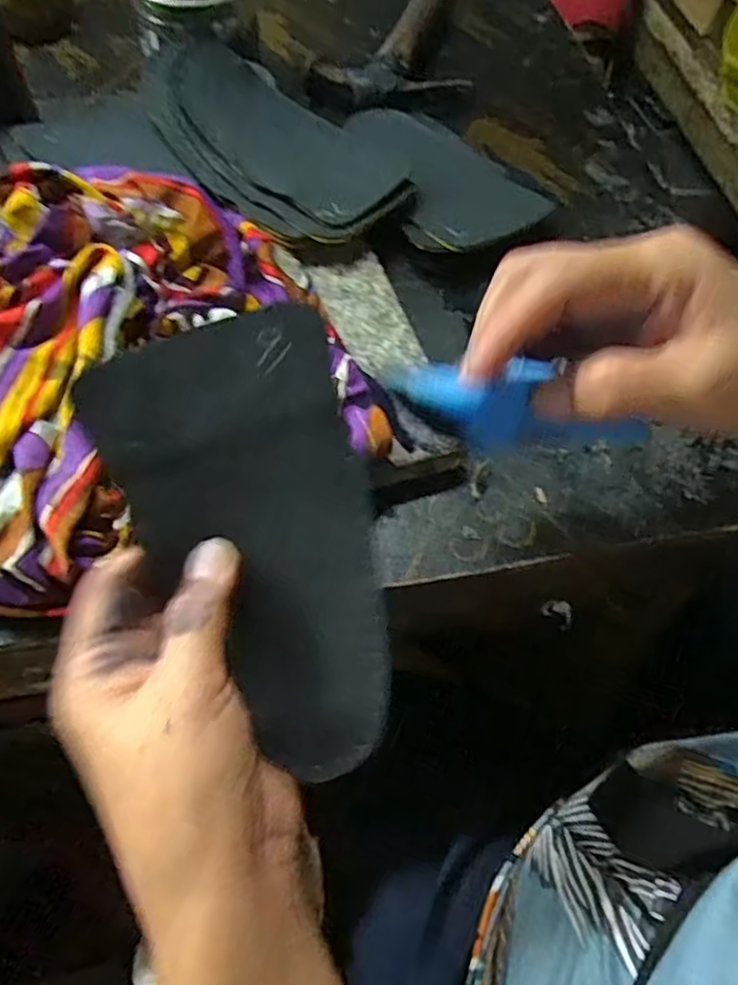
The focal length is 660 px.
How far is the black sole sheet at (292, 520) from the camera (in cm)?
24.2
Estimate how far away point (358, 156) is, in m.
0.400
